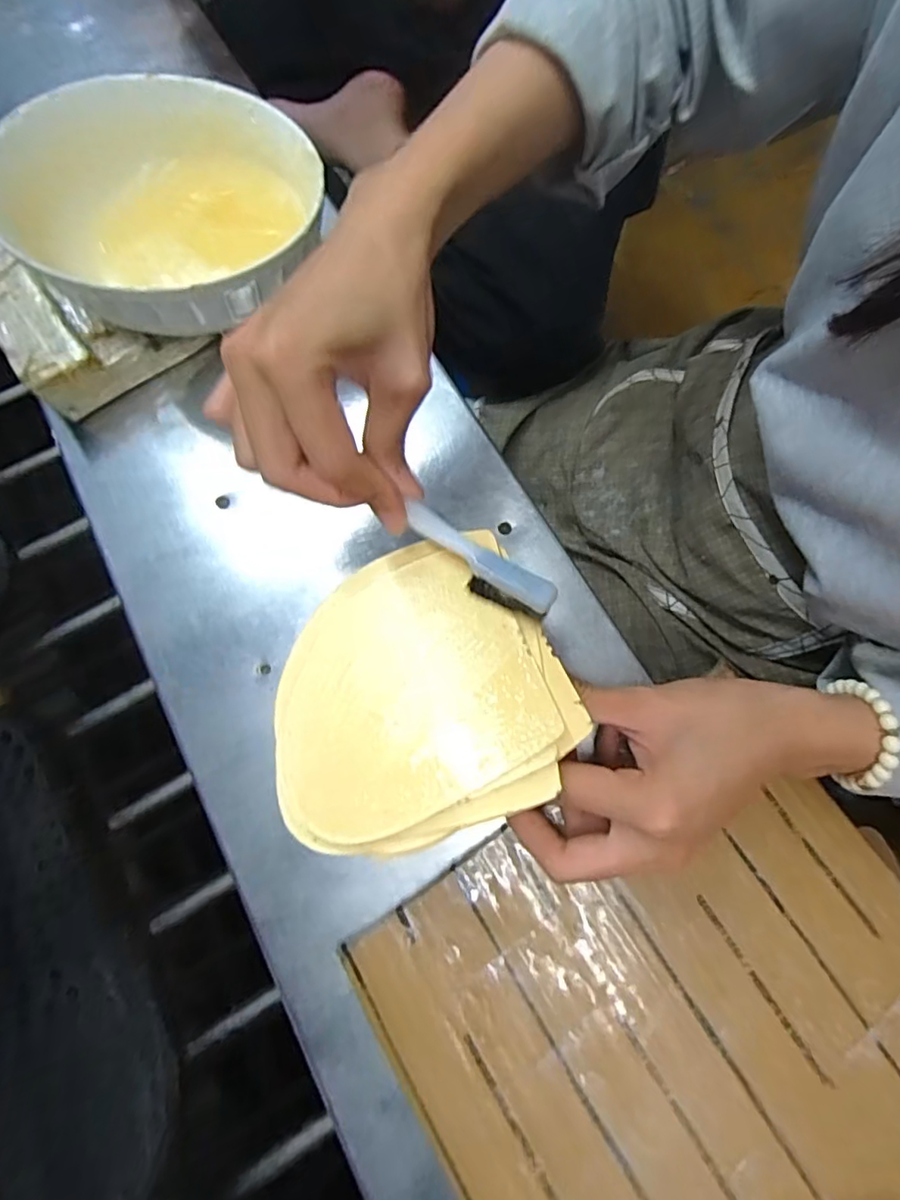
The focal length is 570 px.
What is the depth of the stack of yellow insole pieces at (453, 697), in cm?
24.6
